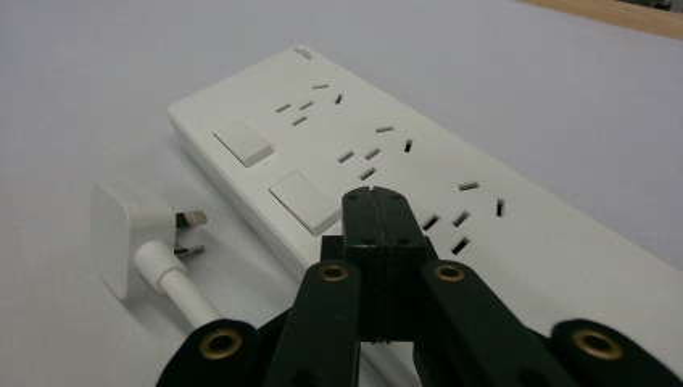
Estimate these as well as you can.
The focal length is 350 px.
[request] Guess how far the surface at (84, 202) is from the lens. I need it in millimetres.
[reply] 165 mm
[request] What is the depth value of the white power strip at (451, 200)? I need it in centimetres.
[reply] 12.7 cm
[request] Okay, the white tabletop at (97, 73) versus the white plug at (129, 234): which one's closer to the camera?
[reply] The white plug
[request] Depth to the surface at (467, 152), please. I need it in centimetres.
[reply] 14.2 cm
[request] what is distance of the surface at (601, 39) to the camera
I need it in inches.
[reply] 9.3 in
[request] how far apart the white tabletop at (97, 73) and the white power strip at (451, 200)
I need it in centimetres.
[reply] 24.5 cm
